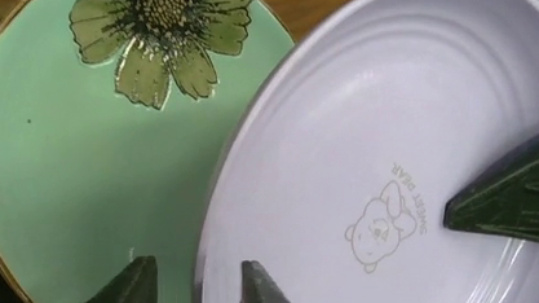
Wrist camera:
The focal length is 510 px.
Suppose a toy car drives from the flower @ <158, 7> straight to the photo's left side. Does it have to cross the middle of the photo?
No.
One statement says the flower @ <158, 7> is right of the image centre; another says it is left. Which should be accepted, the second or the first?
The second.
